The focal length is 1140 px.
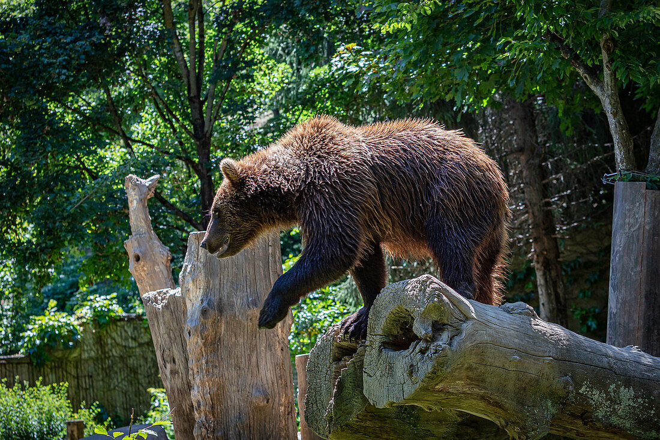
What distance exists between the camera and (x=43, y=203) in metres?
17.8

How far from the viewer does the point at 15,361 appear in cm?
2200

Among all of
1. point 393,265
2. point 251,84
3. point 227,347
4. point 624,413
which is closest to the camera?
point 624,413

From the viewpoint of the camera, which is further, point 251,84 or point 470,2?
point 251,84

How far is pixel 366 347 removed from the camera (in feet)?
17.7

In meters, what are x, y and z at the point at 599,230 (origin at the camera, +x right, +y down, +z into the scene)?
(4.70, 0.19, 19.87)

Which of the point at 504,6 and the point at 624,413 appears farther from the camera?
the point at 504,6

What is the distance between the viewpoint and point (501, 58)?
1020 cm

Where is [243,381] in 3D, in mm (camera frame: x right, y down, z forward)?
(-650, 1209, 8539)

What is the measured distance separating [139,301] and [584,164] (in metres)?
13.6

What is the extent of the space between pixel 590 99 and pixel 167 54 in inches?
376

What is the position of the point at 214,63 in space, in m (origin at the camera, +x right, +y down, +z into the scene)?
(-2.07, -2.80, 20.41)

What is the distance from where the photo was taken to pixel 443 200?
21.5 feet

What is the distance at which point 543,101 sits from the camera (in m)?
17.7

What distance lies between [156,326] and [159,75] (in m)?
12.2

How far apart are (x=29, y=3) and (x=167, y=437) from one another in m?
9.80

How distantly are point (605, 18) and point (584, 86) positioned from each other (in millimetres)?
5212

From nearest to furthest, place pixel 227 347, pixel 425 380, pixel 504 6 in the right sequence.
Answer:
pixel 425 380 → pixel 227 347 → pixel 504 6

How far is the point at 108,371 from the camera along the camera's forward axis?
78.4 ft

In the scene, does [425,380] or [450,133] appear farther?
[450,133]

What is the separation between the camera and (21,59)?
16844 millimetres

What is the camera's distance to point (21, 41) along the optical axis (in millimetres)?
16781

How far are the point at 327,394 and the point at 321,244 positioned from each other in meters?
0.87
